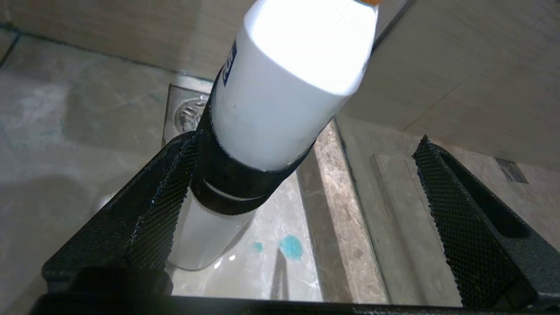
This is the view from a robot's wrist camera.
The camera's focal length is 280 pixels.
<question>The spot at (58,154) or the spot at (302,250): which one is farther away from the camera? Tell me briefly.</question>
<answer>The spot at (302,250), by depth.</answer>
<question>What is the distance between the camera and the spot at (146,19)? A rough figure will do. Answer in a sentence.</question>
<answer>It's 0.31 m away.</answer>
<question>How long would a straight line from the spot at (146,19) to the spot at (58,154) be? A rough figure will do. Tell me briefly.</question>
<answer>Roughly 0.17 m.</answer>
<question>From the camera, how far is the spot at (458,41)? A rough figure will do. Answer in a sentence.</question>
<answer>It's 0.33 m away.</answer>
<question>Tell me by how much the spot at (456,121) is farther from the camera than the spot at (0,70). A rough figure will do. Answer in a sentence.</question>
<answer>The gap is 0.17 m.</answer>
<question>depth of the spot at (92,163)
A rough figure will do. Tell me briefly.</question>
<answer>0.27 m from the camera.</answer>
